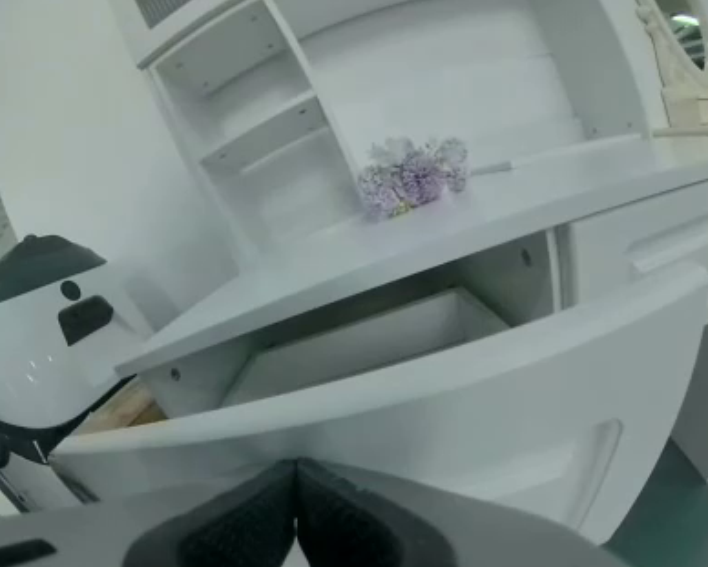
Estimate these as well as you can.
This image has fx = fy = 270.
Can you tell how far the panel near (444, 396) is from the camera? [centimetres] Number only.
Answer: 9.8
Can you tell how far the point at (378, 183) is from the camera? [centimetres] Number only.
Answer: 37.3
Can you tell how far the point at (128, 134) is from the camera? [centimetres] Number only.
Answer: 66.1
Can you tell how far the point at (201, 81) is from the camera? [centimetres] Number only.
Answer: 55.8
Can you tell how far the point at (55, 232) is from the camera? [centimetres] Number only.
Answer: 73.3
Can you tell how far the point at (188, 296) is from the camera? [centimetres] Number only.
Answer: 81.8
